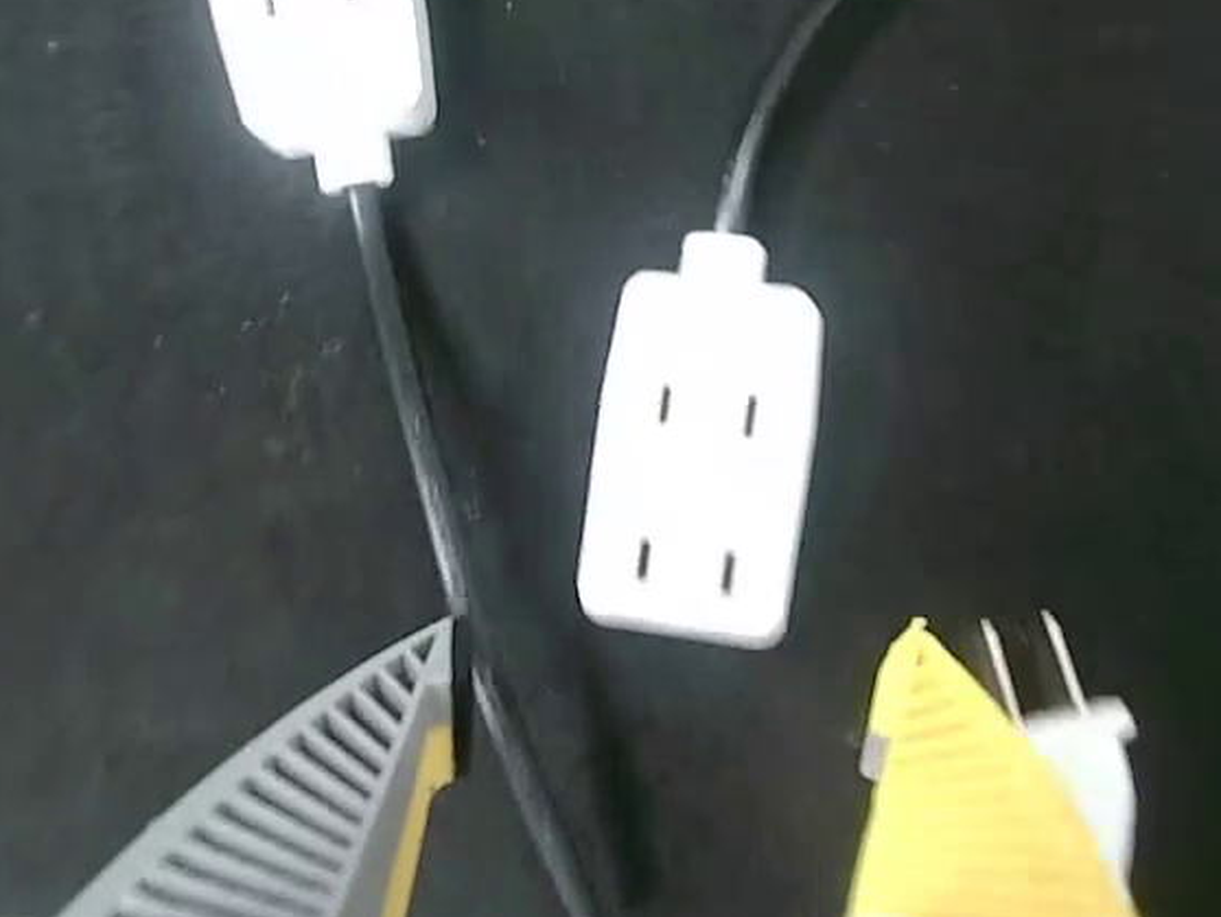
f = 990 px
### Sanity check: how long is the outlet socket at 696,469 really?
Estimated 5.5 cm.

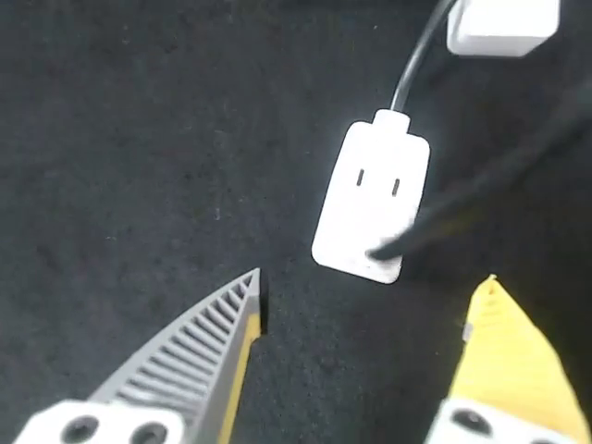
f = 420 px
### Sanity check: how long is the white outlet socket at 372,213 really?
Estimated 5.5 cm.

